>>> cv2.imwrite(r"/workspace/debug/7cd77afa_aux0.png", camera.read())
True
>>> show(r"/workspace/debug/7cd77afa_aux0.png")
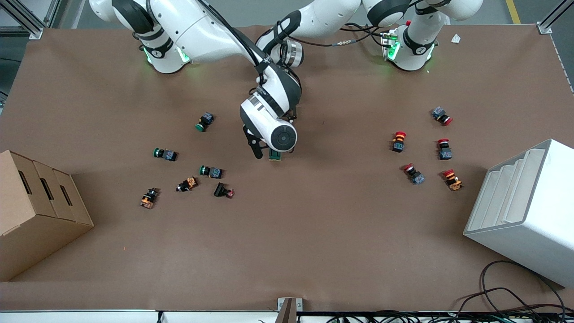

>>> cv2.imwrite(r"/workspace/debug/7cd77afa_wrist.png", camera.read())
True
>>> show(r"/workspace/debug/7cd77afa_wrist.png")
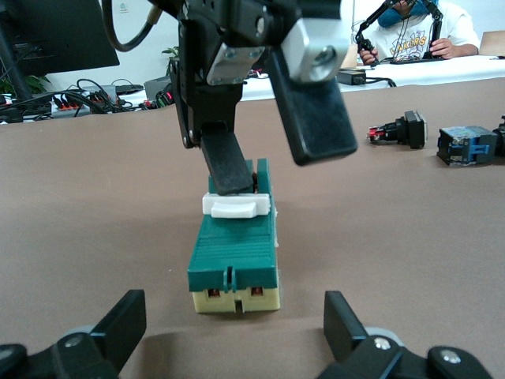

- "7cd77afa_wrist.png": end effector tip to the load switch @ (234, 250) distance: 3.4 cm
